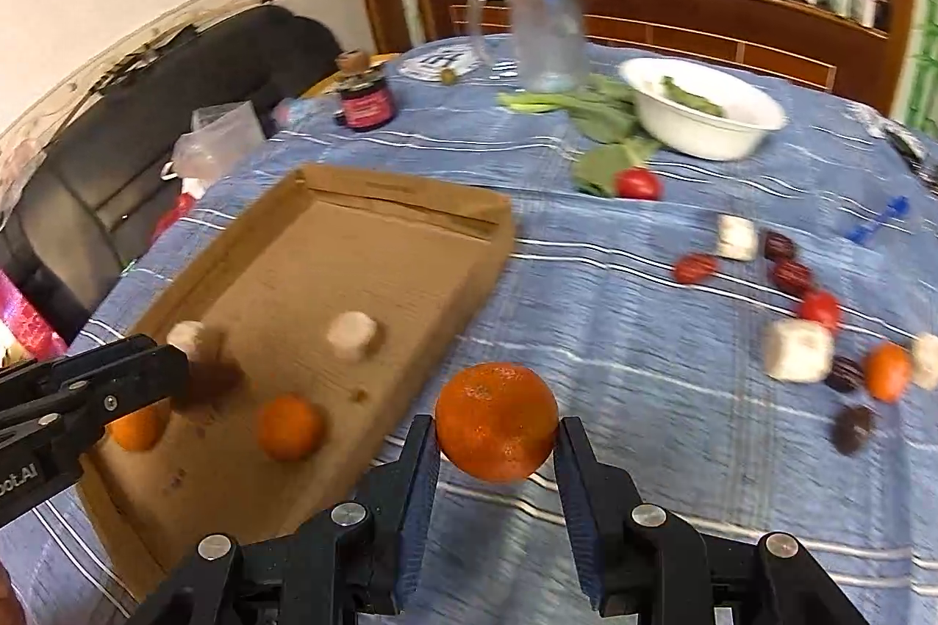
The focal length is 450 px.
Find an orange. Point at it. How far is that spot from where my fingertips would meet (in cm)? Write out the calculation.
Where the fingertips would meet: at (496, 434), depth ≈ 12.9 cm
Orange: at (497, 420), depth ≈ 11.0 cm
Ahead = object depth − fingertip depth = 11.0 − 12.9 = -1.9 cm
Right of the fingertips ≈ 0.0 cm
Down from the fingertips ≈ -0.9 cm
Distance = √(ahead² + right² + down²) = √((-1.9)² + 0.0² + (-0.9)²) = 2.1 cm
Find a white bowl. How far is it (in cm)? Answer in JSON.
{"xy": [704, 115], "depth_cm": 29.4}
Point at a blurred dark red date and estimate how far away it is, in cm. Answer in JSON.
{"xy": [213, 380], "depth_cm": 25.1}
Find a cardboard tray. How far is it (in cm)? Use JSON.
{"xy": [381, 244], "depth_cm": 31.6}
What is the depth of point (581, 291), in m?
0.26
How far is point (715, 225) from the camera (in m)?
0.29
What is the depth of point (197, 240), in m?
0.36
